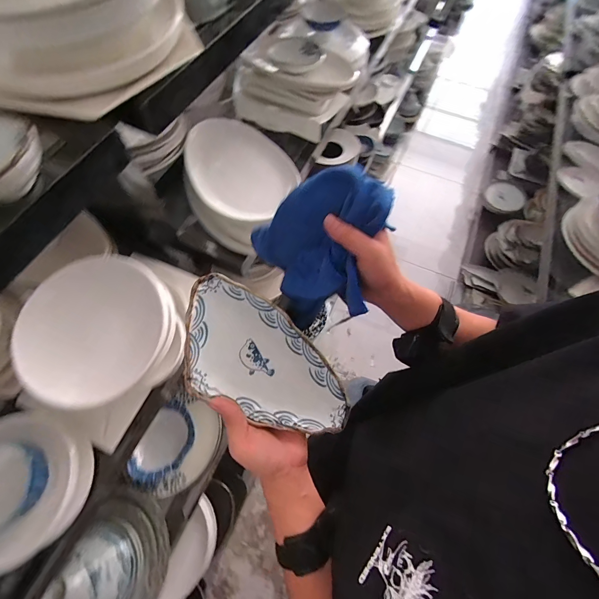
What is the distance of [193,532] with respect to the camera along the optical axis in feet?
3.241

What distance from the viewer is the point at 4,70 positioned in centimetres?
35.9

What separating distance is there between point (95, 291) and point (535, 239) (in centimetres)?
186.6

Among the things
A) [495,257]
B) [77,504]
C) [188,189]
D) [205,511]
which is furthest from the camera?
[495,257]

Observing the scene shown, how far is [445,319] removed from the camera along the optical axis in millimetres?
384

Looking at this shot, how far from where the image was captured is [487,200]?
180.1 cm

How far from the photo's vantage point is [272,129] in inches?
35.53

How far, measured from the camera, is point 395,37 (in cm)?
144.5

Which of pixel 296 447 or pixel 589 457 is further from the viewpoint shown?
pixel 296 447

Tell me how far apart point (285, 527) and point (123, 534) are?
23.45 inches

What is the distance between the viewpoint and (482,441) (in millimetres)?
238

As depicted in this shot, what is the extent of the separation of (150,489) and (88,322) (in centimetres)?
52.1

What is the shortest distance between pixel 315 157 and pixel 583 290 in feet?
3.634

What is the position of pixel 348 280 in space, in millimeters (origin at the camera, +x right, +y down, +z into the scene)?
(55, -21, 339)

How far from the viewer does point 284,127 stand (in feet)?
2.854

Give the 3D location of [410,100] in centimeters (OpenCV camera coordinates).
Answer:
(74.6, -134.2, 206.7)

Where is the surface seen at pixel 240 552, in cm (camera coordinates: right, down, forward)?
(-24.0, 102.8, 124.4)

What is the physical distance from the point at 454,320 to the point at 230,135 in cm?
71.1

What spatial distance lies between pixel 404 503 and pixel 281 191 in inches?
24.59

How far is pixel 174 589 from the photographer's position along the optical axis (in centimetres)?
91.0

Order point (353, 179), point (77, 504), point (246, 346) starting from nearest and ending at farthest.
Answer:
point (353, 179) → point (246, 346) → point (77, 504)

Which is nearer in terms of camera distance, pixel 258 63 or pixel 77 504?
pixel 77 504

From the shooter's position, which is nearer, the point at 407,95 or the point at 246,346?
the point at 246,346
